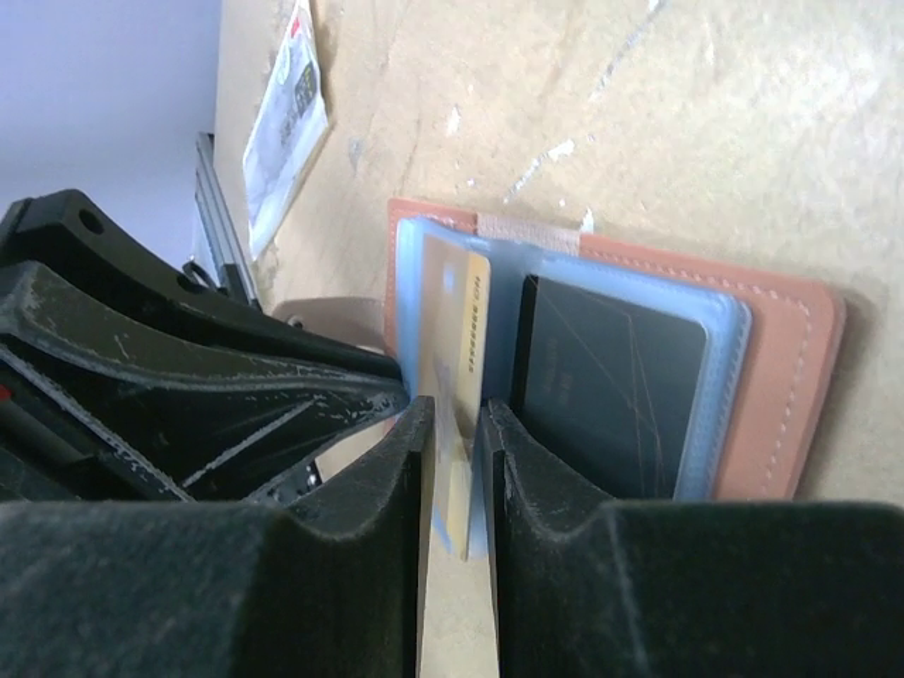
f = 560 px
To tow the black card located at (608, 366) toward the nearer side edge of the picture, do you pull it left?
No.
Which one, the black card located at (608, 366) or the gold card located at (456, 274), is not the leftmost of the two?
The black card.
